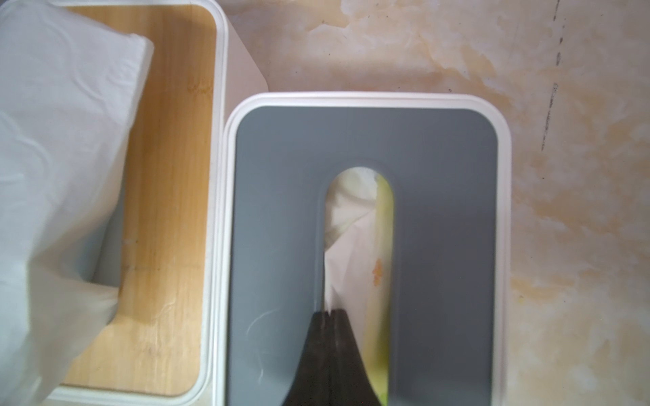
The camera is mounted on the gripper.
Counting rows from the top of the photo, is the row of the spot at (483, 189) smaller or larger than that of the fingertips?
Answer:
Smaller
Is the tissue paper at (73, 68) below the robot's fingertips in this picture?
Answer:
No
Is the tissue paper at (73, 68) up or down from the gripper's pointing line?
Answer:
Up
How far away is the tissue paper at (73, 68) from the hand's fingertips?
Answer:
Roughly 12.2 cm
